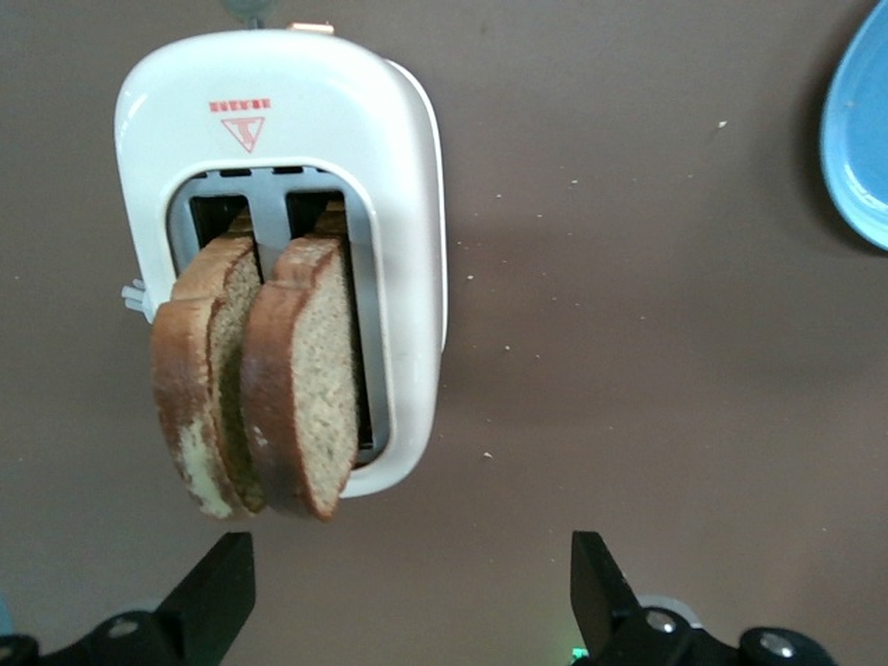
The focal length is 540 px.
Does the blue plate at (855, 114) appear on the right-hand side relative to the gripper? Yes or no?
Yes
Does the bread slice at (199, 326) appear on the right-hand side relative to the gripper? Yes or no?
No
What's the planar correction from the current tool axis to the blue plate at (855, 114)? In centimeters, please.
Right by 27.5 cm and up by 19.2 cm
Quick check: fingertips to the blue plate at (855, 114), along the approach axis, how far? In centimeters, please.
Approximately 20.1 cm
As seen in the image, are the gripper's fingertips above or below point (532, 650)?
Above
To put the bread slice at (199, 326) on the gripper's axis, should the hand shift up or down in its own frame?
Up
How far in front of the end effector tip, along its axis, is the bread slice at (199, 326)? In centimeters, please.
Approximately 2.4 cm
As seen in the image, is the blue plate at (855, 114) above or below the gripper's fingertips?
Above
